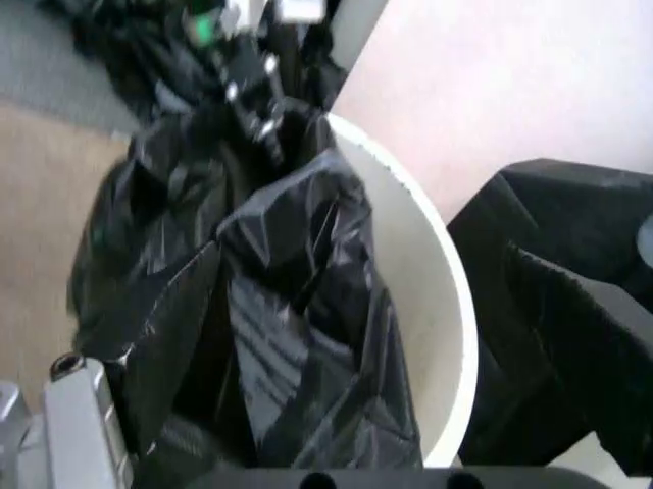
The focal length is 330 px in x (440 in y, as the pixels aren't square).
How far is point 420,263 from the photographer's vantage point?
0.28 metres

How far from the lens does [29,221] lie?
1.702 feet

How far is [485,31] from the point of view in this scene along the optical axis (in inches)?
21.45

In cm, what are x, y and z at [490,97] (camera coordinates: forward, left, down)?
(52.6, -26.8, -17.7)

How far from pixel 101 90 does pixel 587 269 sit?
3.026 ft

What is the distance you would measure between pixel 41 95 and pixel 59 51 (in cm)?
13.1

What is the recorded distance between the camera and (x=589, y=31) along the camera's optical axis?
43.0 centimetres

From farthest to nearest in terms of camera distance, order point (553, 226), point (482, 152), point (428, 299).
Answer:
point (482, 152), point (553, 226), point (428, 299)

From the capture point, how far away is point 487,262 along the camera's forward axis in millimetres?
439

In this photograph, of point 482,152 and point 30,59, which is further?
point 30,59

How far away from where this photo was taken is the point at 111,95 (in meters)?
0.75

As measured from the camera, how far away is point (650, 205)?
342mm

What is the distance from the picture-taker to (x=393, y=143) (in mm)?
672

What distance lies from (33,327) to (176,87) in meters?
0.50

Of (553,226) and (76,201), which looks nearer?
(553,226)

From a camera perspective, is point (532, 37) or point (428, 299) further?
point (532, 37)

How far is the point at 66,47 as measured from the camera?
2.441 feet

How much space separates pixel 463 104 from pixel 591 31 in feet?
0.57

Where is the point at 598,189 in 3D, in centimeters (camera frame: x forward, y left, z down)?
(36.8, -31.0, -4.7)

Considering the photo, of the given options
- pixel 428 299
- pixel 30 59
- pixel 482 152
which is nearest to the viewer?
pixel 428 299

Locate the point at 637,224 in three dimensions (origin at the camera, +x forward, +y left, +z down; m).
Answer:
(0.349, -0.334, -0.016)

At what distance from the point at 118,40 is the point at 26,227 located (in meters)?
0.41

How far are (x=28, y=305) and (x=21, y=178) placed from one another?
0.19 metres
